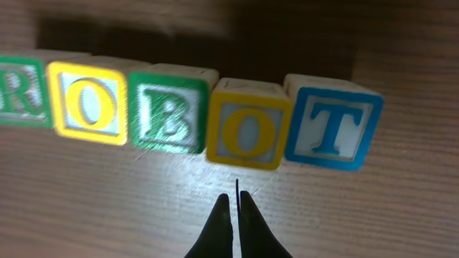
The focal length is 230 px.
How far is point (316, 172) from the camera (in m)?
0.123
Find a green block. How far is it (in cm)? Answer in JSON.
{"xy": [24, 99], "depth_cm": 8.9}
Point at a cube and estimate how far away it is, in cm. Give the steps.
Pixel: (338, 107)
Edge pixels: (292, 117), (375, 130)
Span in pixels = √((375 - 292)² + (130 - 117)²) = 84 px
Physical span ≈ 3.0 cm
Depth = focal length × physical span / span in pixels = 230 × 3.0 / 84 = 8.2 cm
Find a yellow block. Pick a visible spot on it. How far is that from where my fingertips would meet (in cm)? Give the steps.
Where the fingertips would meet: at (226, 213), depth ≈ 9.5 cm
Yellow block: at (74, 78), depth ≈ 8.4 cm
Ahead = object depth - fingertip depth = 8.4 - 9.5 = -1.1 cm
Right of the fingertips ≈ -5.6 cm
Down from the fingertips ≈ -5.3 cm
Straight-line distance = √(ahead² + right² + down²) = √((-1.1)² + (-5.6)² + (-5.3)²) = 7.8 cm
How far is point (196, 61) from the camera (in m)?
0.108
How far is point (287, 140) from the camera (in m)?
0.086
